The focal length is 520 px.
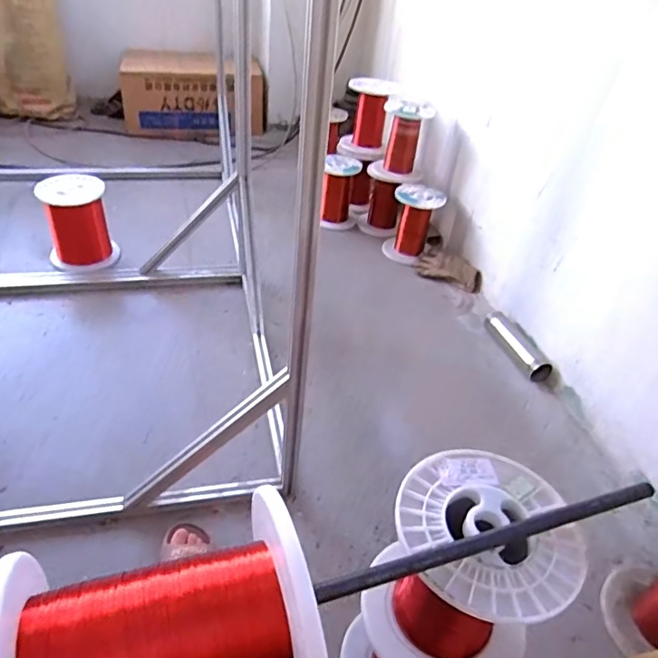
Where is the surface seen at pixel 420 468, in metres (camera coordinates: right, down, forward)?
(0.109, 0.167, 0.620)

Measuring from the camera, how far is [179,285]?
1.603m

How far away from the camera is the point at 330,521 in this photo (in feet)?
3.365

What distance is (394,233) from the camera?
76.37 inches

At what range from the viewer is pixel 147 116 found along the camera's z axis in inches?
96.99

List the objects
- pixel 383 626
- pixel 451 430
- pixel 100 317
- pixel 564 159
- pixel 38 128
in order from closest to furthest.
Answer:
pixel 383 626
pixel 451 430
pixel 564 159
pixel 100 317
pixel 38 128

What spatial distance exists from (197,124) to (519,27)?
1.610 m

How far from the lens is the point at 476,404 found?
4.259 feet

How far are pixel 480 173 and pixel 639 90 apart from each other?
56.3 centimetres

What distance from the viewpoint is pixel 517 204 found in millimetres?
1516

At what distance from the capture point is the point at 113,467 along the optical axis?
108.2 cm

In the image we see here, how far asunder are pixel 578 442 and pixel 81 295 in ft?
4.620

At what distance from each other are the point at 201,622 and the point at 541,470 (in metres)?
0.918

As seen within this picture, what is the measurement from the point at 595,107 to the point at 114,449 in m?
1.327

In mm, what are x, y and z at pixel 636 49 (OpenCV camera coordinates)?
(632, -573, 1130)

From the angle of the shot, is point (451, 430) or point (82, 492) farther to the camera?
point (451, 430)

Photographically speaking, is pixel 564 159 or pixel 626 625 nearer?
pixel 626 625

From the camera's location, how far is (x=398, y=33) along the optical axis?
2.179 metres

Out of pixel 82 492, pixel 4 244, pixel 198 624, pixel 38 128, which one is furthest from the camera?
pixel 38 128

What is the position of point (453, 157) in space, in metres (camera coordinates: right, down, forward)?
(0.414, -0.570, 1.792)

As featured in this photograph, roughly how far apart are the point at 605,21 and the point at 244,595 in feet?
4.490

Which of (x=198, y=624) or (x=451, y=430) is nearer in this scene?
(x=198, y=624)

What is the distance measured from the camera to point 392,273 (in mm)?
1714
